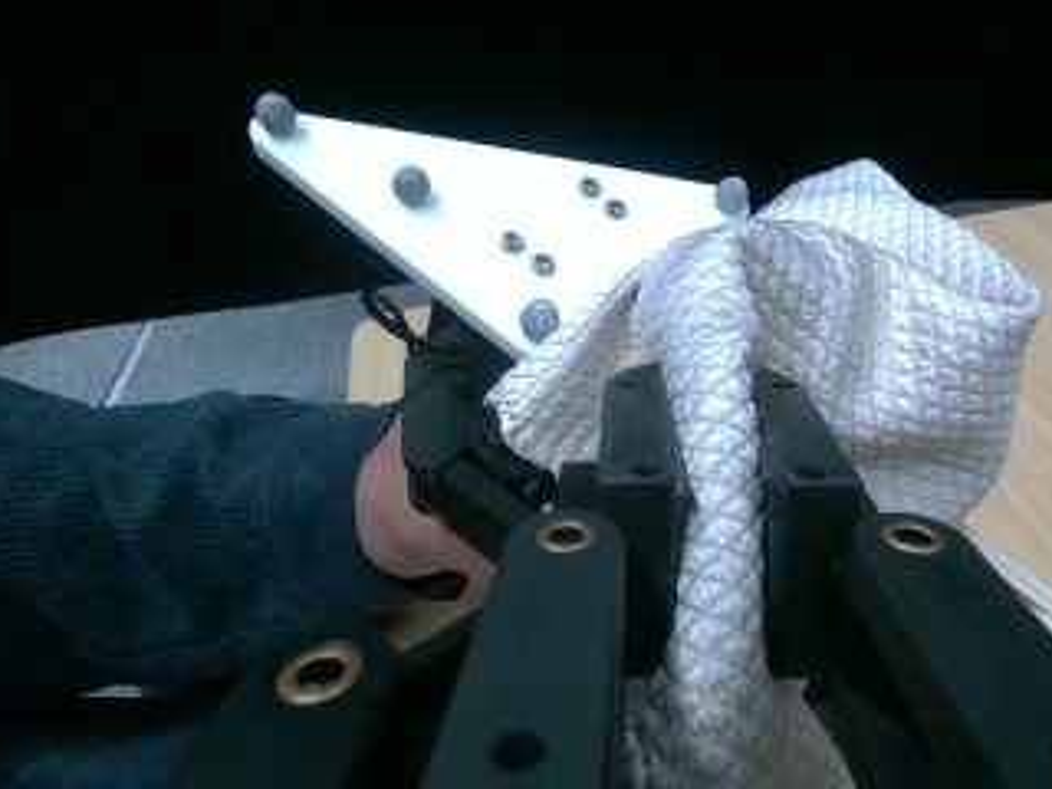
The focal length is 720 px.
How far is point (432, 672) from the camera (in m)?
0.065
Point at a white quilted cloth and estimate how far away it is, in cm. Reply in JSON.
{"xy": [846, 290], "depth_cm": 12.8}
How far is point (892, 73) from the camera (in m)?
1.118
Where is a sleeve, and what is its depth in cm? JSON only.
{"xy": [146, 547], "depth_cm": 24.2}
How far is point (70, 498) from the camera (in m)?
0.246
